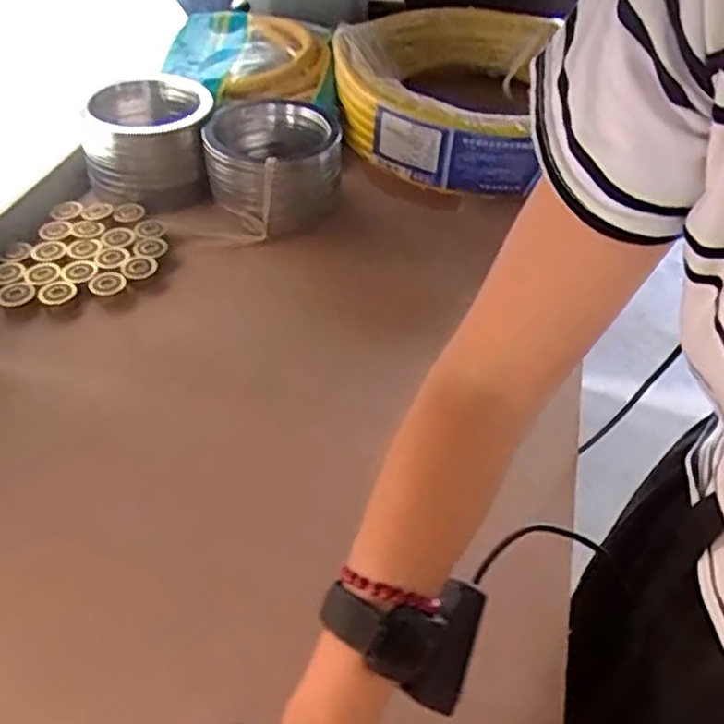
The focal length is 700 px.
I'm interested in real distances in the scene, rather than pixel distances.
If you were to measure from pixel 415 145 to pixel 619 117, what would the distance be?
0.591 m

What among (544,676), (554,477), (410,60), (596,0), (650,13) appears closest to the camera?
(650,13)

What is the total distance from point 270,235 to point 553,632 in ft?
1.589

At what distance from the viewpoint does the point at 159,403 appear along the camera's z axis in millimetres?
666

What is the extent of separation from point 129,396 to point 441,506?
1.271 ft

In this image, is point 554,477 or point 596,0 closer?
point 596,0

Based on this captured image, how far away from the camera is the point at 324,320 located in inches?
30.20

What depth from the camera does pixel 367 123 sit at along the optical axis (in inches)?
33.30

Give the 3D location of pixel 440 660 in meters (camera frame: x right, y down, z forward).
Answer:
(0.042, 0.161, 0.377)

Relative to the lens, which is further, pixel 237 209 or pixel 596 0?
pixel 237 209

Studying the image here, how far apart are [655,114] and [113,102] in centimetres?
71.0

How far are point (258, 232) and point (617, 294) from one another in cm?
52.4

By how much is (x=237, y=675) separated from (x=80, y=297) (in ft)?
1.282

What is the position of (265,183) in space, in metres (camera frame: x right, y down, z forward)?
(-0.100, -0.185, 0.728)

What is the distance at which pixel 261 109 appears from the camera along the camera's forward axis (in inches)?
31.26

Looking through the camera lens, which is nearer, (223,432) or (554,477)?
(554,477)

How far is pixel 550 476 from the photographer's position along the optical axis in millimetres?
578

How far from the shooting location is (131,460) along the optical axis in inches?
26.05

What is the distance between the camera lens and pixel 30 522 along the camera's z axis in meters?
0.625

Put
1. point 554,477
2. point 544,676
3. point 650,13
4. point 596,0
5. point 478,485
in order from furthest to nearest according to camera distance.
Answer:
point 554,477 > point 544,676 > point 478,485 > point 596,0 > point 650,13

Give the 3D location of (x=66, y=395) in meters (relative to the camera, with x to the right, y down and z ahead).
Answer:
(-0.261, 0.030, 0.619)

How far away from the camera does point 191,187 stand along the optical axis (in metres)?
0.780

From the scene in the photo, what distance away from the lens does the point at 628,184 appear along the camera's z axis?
26.2cm
